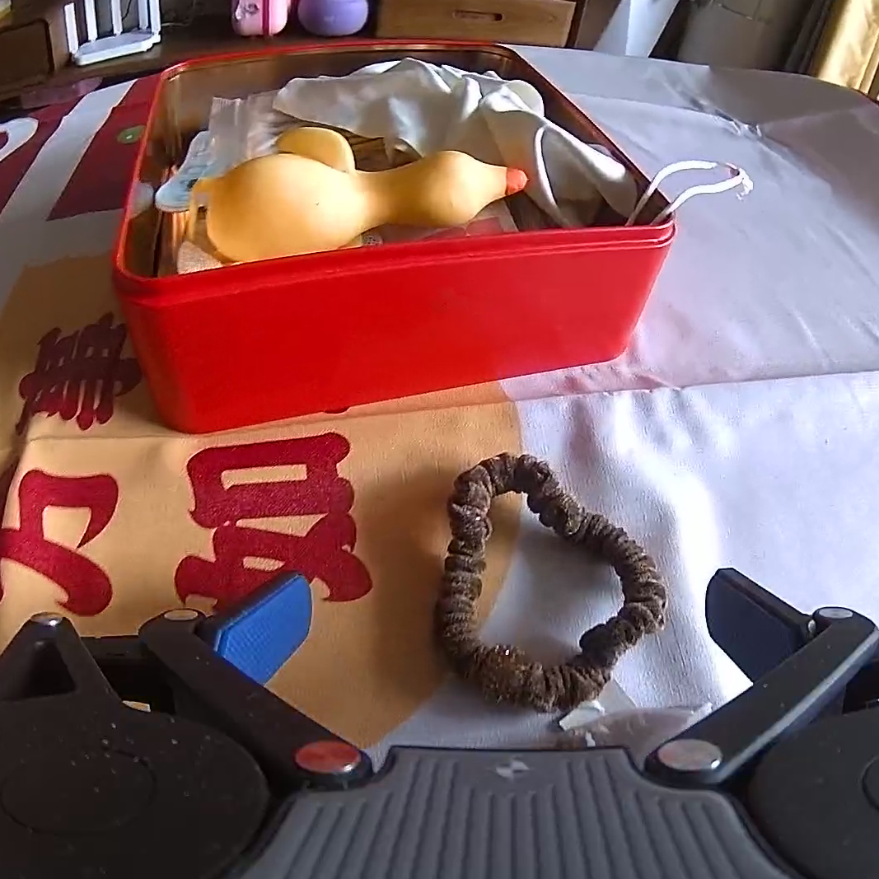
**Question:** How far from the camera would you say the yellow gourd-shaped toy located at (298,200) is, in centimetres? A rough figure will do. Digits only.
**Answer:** 18

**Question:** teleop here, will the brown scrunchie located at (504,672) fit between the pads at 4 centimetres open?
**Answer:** No.

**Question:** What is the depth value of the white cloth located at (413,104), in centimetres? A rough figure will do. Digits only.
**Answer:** 21

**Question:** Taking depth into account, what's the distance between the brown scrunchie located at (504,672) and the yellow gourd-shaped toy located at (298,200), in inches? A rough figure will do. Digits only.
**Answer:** 6

